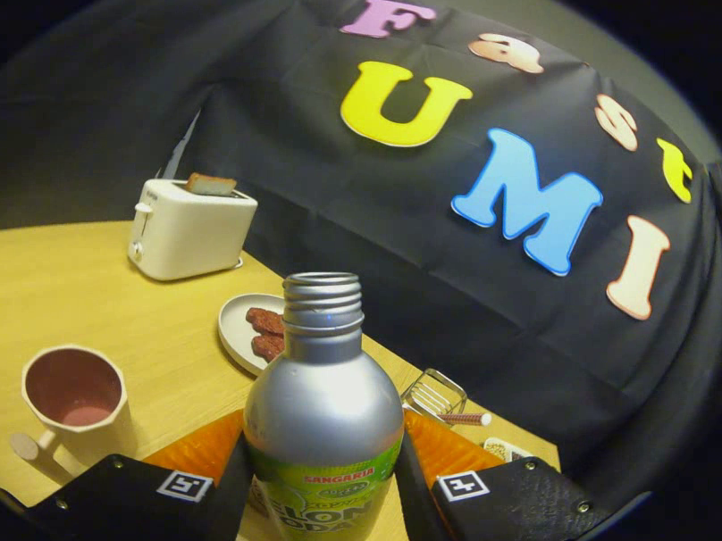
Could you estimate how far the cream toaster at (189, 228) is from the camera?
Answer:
The distance from the camera to the cream toaster at (189, 228) is 41.7 cm.
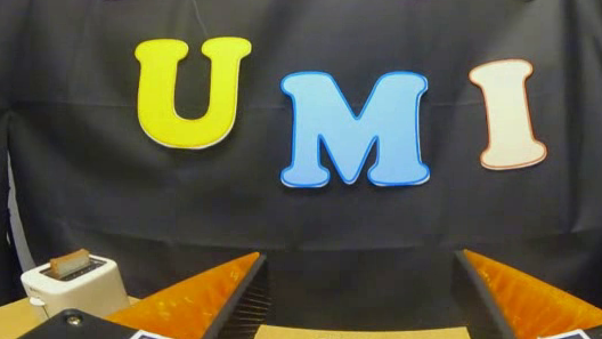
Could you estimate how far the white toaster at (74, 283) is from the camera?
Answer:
The distance from the camera to the white toaster at (74, 283) is 57.1 cm.
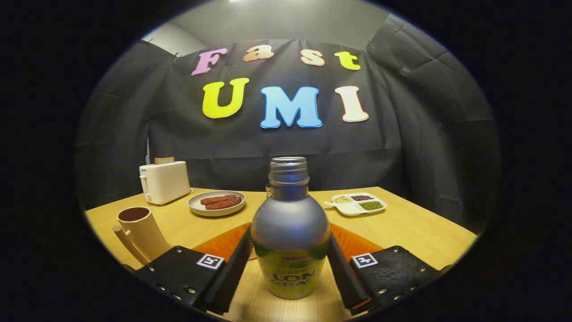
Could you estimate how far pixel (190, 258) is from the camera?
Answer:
The distance from the camera to pixel (190, 258) is 6.1 cm.
